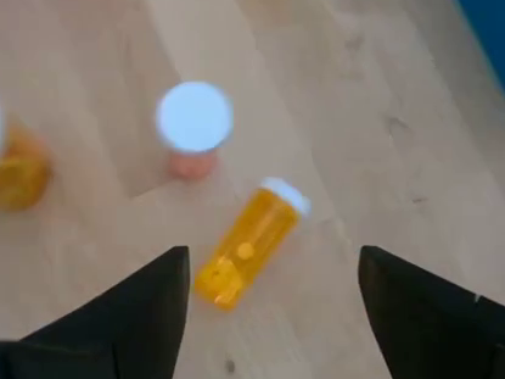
(1) If the camera's axes are x right, y down, z forward, what are the coordinates of the yellow-pill bottle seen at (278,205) relative to the camera, in m?
Solution: (0.019, 0.005, 0.177)
